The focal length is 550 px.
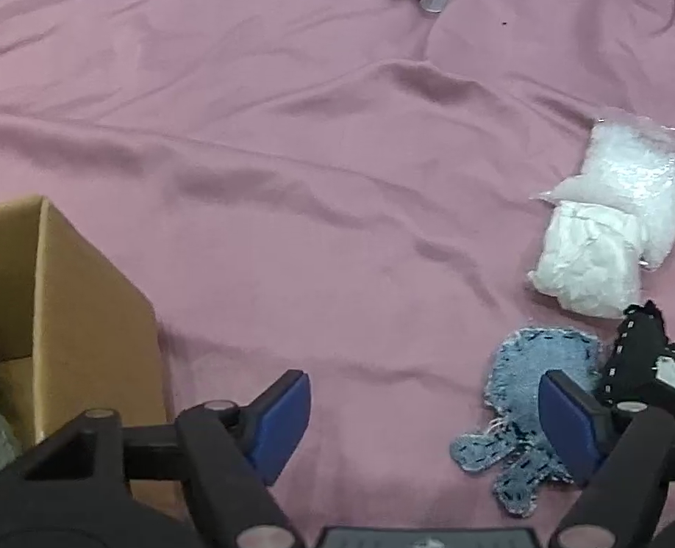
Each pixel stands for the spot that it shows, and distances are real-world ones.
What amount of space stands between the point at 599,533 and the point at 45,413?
11.6 cm

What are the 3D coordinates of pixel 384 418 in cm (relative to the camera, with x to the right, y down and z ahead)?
(1.7, 5.5, 20.3)

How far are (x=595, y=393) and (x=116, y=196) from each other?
0.233 m

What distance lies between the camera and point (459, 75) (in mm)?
289

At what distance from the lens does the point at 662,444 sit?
3.04 inches

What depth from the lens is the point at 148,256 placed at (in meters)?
0.241

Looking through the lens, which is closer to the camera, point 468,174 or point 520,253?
point 520,253

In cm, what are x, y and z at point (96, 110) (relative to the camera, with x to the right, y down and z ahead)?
(-14.4, -9.2, 29.0)

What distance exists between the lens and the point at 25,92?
302 millimetres

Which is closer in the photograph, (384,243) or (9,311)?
(9,311)

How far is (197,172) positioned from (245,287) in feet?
0.222

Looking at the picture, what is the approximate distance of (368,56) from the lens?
30.7cm

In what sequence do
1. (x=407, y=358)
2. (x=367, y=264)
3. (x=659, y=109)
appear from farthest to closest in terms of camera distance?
(x=659, y=109) > (x=367, y=264) > (x=407, y=358)

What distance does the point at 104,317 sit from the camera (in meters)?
0.160

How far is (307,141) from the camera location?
0.271 meters

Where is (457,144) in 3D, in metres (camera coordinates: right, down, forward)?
(0.061, -0.067, 0.271)

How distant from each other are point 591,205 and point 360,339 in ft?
0.360

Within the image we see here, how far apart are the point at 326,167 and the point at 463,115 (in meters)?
0.082

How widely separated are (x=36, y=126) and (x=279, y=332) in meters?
0.193

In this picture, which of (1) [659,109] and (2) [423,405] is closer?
(2) [423,405]

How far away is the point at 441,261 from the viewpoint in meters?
0.233

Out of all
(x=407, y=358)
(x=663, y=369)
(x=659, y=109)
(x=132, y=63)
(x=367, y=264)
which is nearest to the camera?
(x=663, y=369)

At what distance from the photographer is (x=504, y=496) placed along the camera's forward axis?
0.603ft
